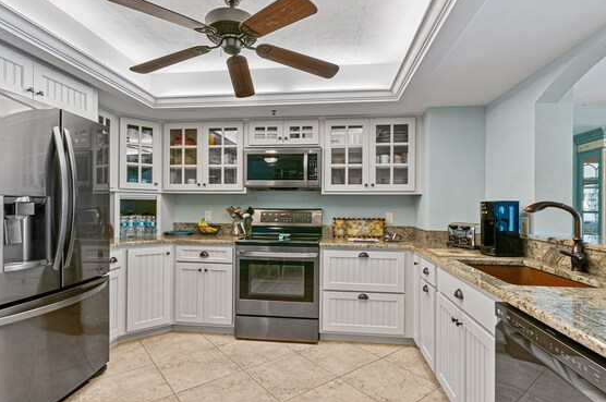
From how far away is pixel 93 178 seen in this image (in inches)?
80.2

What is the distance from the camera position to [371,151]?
3213 mm

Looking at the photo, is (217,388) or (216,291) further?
(216,291)

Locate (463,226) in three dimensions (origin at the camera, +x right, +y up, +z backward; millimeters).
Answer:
(1293, -199, -2627)

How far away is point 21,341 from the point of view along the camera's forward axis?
5.21 ft

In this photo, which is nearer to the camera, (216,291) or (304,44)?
(304,44)

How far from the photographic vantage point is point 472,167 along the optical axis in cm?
295

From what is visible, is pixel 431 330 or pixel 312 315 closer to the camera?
pixel 431 330

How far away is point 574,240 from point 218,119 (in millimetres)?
2991

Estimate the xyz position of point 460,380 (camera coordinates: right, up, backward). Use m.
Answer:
(0.85, -0.98, -1.80)

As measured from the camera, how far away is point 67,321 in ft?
6.14

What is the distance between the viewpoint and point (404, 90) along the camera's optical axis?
243 centimetres

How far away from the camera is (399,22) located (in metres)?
2.09

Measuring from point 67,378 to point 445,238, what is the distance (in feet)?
9.83

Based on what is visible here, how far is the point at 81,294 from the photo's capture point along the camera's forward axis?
195cm

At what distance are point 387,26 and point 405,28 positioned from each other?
5.4 inches

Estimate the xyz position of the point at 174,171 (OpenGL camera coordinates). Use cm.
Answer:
(-139, 32, -338)

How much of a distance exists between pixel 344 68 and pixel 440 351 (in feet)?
7.52

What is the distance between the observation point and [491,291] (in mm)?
1437

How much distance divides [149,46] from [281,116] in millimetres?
1294

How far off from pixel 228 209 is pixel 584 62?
118 inches
